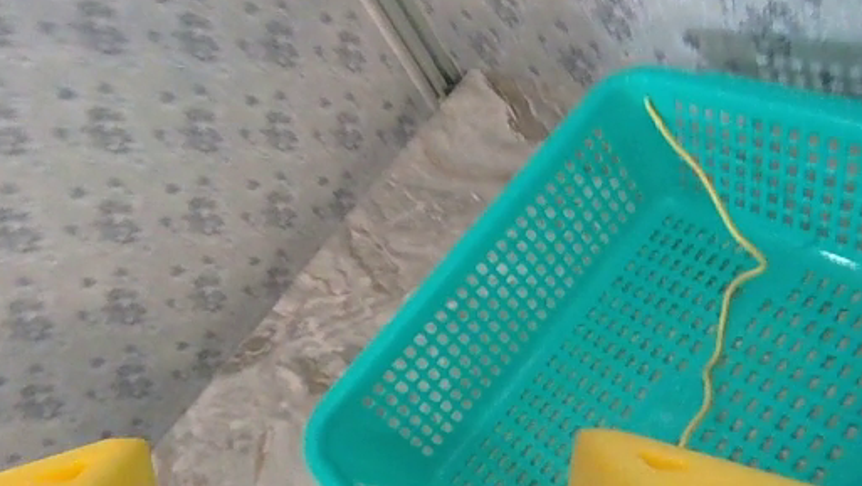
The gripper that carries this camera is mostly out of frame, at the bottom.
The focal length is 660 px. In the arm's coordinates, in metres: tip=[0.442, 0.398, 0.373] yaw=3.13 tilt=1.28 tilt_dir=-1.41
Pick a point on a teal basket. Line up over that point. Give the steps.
Teal basket: pixel (563, 322)
Where the gripper would land: below the picture
Gap right in the picture ≈ -0.023 m
Gap up in the picture ≈ 0.245 m
Picture right, in the arm's axes = (cos(yaw), sin(yaw)) = (cos(3.13), sin(3.13)) = (-1.000, 0.012)
Picture up, in the arm's axes = (-sin(yaw), cos(yaw)) = (-0.012, -1.000)
Move = gap right * picture right + gap up * picture up = -0.023 * (-1.000, 0.012) + 0.245 * (-0.012, -1.000) = (0.020, -0.245) m
Target = tip + move = (0.442, 0.398) + (0.020, -0.245) = (0.462, 0.153) m
Distance to move = sqrt(0.020^2 + (-0.245)^2) = 0.246 m
Already lined up (within 0.02 m)? 0.246 >= 0.02, so no
